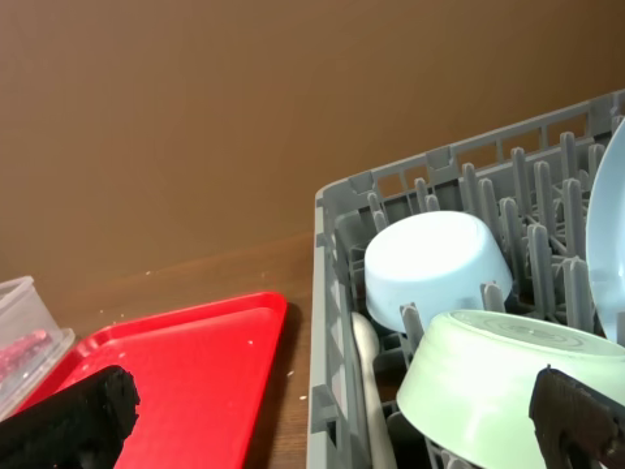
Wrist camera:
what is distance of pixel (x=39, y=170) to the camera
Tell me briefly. Estimated at 26.4 in.
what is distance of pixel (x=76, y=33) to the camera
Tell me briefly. Estimated at 22.3 in.
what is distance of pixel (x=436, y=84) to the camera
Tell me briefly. Estimated at 20.7 in.
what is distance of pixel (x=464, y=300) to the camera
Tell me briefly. Estimated at 11.4 in.
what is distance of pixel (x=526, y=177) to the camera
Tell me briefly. Estimated at 17.9 in.
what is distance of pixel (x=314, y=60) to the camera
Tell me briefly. Estimated at 21.1 in.
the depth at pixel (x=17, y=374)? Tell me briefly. 21.5 in or so.
